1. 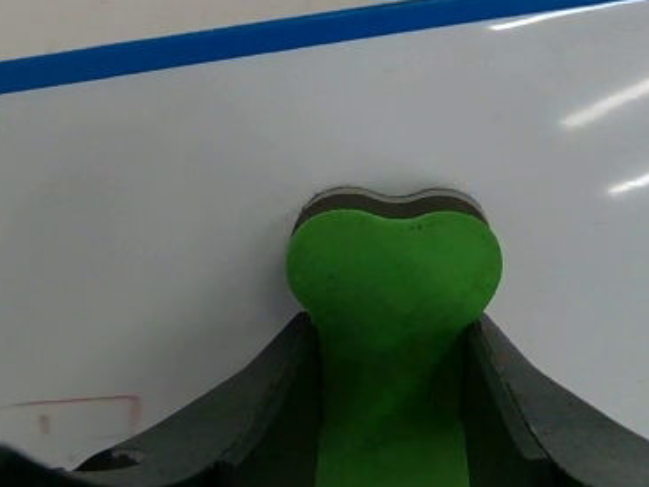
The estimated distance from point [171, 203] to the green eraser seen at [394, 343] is 50 mm.
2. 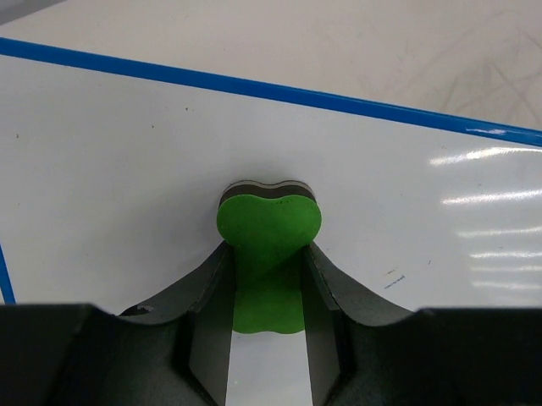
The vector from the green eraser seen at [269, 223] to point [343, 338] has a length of 68 mm.
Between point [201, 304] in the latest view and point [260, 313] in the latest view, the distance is 74 mm.
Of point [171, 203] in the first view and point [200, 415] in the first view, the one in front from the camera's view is point [200, 415] in the first view.
